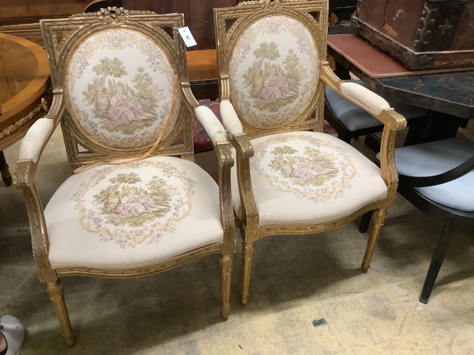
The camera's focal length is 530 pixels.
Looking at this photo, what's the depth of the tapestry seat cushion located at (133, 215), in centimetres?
168.1

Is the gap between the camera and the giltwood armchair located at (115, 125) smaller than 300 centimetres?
Yes

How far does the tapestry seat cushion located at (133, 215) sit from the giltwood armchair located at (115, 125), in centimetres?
36.4

